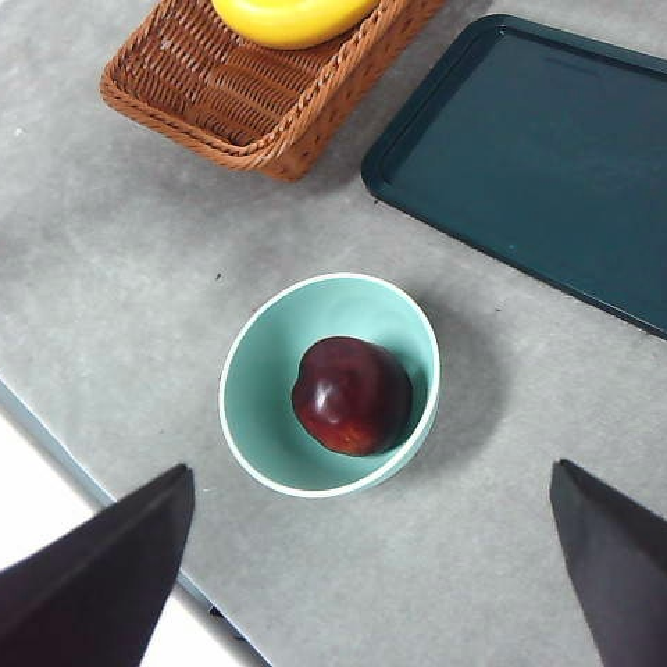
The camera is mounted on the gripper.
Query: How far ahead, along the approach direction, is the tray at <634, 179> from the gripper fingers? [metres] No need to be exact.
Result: about 0.27 m
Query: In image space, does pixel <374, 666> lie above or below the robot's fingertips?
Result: below
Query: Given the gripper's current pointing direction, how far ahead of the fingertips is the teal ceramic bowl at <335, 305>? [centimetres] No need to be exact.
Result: about 24 cm
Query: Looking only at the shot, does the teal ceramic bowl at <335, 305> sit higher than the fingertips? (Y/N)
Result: Y
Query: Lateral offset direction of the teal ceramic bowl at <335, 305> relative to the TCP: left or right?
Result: left
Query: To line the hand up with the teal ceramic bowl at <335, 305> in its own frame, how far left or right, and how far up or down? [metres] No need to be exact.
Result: left: 0.02 m / down: 0.04 m
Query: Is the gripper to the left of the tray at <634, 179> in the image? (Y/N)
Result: Y
